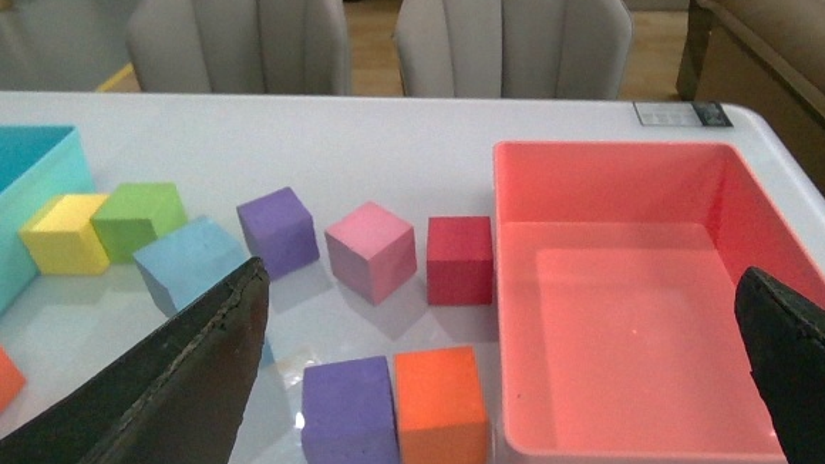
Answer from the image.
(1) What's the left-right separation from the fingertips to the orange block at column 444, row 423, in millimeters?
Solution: 16 millimeters to the left
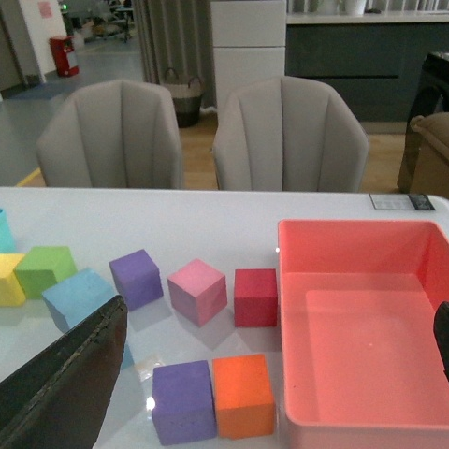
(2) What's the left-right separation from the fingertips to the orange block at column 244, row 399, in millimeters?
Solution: 14 millimeters to the left
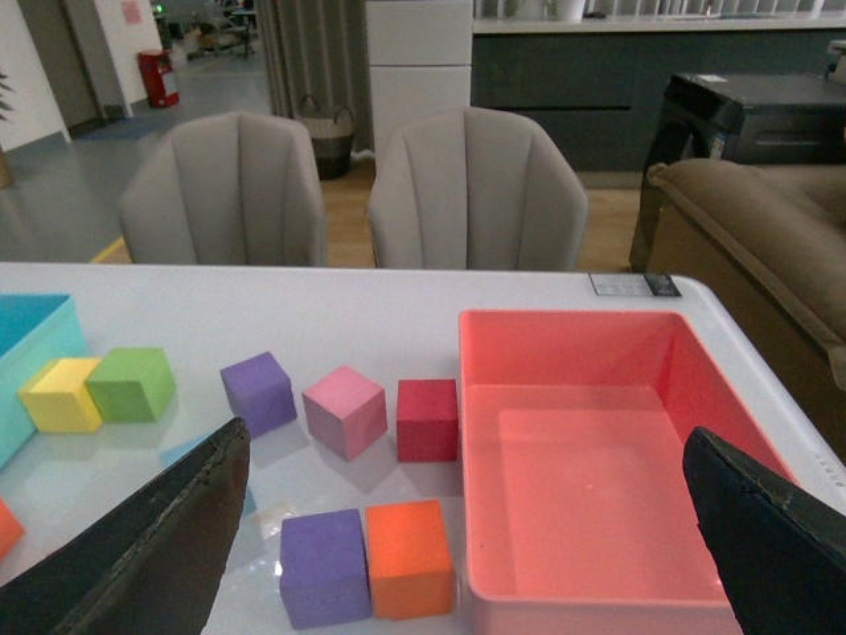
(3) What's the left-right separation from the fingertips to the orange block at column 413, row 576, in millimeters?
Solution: 16 millimeters to the left
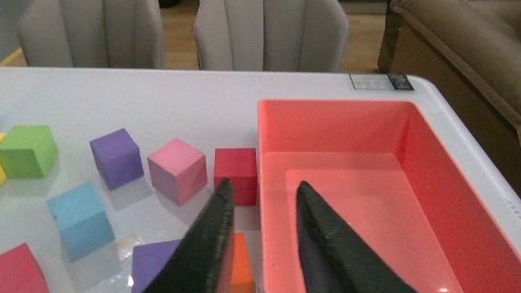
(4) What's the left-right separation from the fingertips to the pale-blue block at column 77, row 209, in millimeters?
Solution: 204 millimeters to the left
